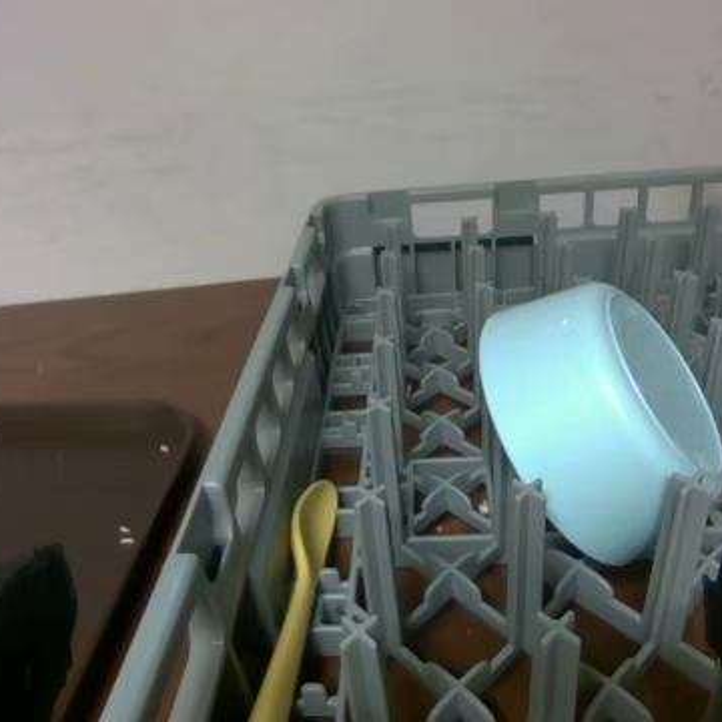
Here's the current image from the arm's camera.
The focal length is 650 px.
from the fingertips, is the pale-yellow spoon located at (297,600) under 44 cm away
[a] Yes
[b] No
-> a
